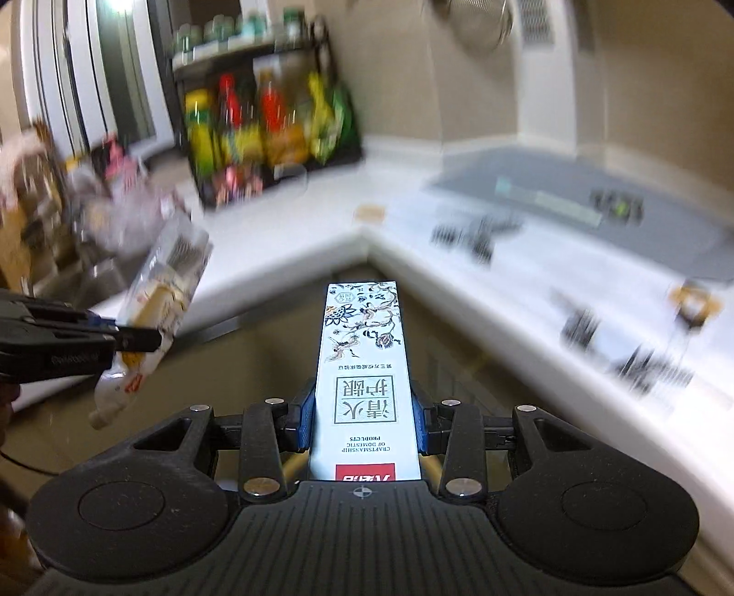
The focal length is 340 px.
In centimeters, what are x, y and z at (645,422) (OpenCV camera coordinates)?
(16.6, 6.9, 14.3)

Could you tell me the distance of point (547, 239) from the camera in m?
0.326

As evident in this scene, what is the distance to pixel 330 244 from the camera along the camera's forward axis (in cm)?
43.1

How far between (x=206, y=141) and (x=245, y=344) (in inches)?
19.69

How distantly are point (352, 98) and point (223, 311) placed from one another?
65.7cm

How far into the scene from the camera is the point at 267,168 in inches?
28.42

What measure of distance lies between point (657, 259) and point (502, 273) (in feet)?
0.645

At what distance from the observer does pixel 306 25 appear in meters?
0.653

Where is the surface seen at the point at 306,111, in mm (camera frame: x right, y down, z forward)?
(-140, -469, 726)

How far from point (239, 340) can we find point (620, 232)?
51.2 cm

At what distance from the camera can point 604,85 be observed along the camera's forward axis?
1.565 ft

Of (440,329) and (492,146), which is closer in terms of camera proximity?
(440,329)

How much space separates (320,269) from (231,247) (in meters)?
0.157

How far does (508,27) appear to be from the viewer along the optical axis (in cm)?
45.7

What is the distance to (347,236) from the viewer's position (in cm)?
43.6

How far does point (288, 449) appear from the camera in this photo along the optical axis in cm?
9.3

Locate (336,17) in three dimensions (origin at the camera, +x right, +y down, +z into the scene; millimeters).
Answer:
(-69, -728, 637)

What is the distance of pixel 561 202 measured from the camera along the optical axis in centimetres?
41.1

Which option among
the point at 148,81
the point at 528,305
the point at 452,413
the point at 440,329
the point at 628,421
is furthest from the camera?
the point at 148,81

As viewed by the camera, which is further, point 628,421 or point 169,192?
point 169,192

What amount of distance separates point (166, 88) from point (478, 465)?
110.3cm

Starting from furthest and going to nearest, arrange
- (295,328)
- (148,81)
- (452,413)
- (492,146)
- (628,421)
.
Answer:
1. (148,81)
2. (492,146)
3. (295,328)
4. (628,421)
5. (452,413)

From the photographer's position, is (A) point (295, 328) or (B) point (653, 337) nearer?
(B) point (653, 337)
